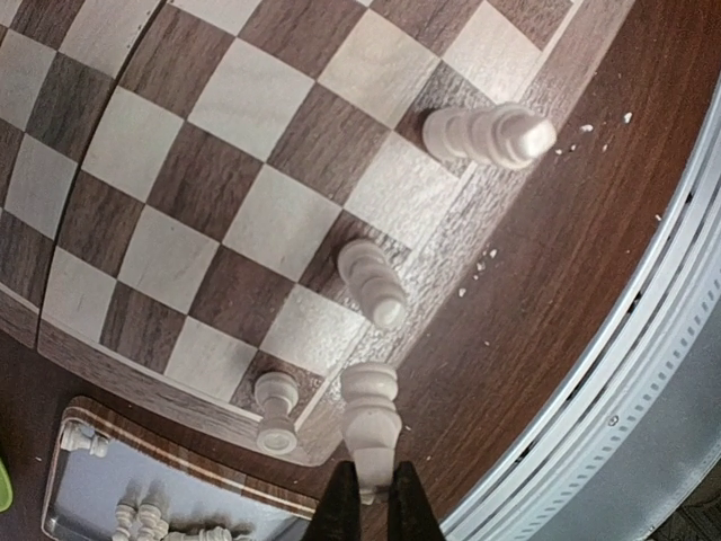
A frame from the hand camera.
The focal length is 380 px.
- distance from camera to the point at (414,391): 191 mm
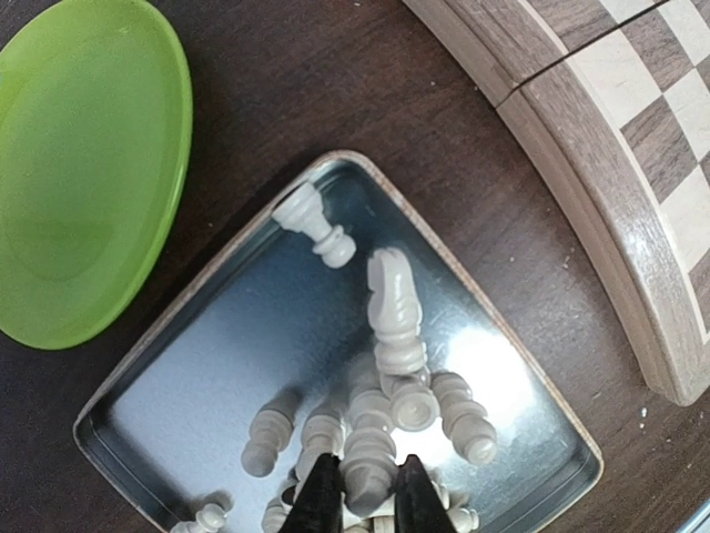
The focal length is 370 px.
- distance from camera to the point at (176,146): 105 mm
